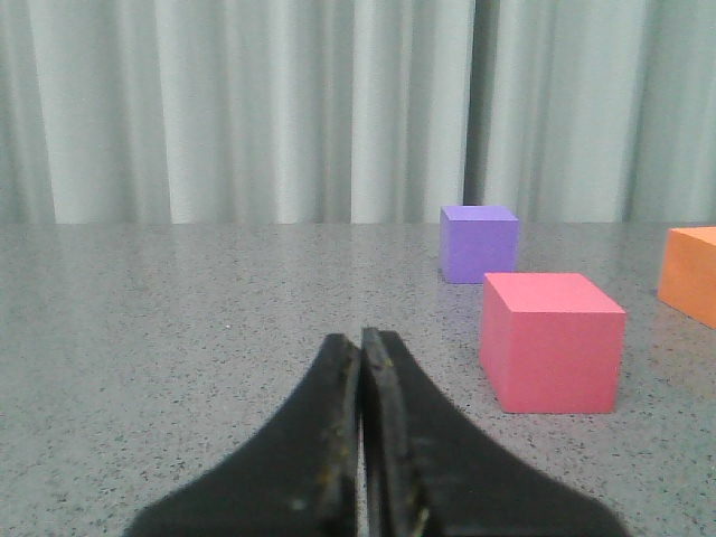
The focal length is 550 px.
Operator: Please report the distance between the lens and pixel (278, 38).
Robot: It's 652 mm away.
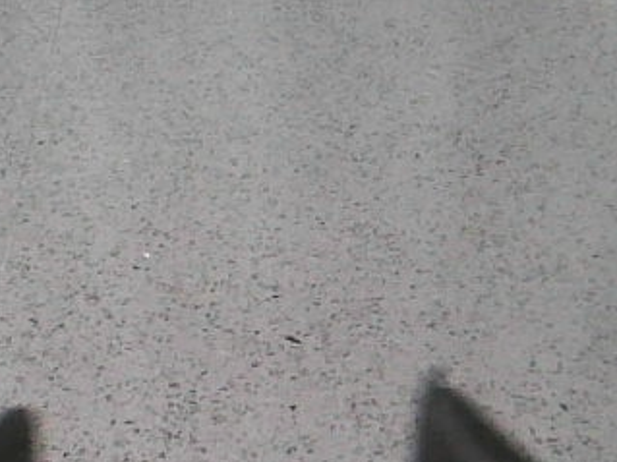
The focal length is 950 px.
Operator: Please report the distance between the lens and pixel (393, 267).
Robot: It's 410 mm away.
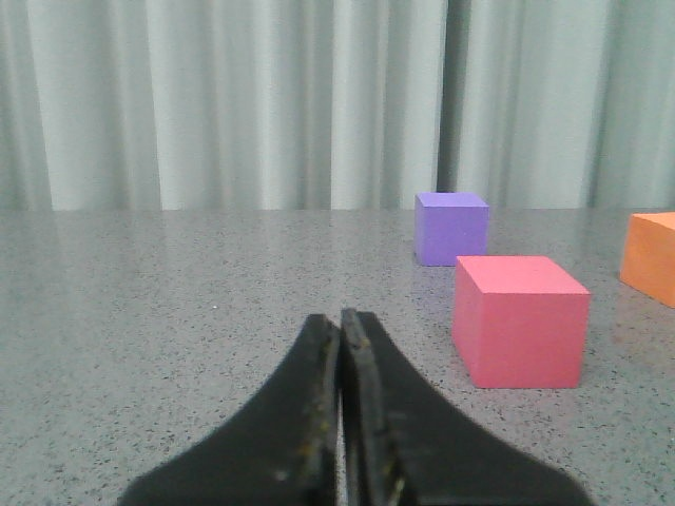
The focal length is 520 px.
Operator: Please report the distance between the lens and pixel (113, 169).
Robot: It's 721 mm away.
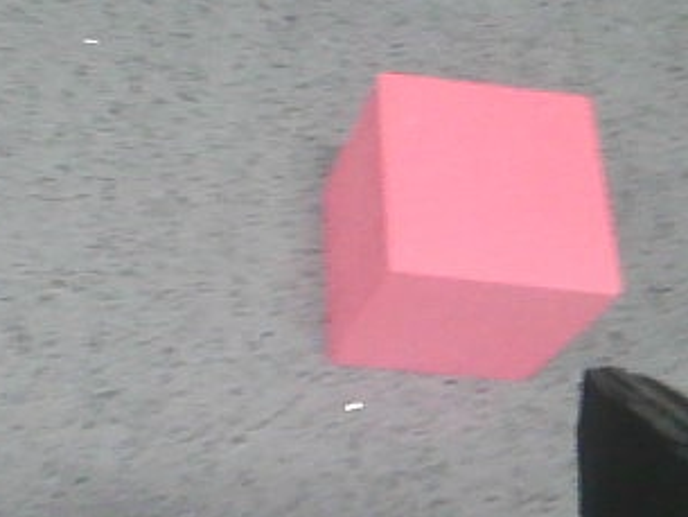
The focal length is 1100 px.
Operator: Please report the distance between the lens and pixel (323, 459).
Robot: It's 306 mm away.
